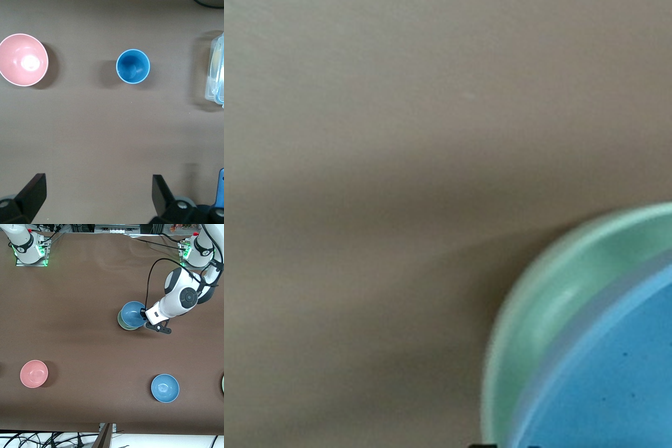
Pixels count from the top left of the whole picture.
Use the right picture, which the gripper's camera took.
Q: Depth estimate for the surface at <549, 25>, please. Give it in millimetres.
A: 232
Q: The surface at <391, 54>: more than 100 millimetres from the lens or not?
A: yes
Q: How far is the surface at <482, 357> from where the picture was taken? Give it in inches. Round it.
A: 10
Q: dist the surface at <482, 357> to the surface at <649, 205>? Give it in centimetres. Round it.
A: 9
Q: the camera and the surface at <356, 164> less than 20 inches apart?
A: yes
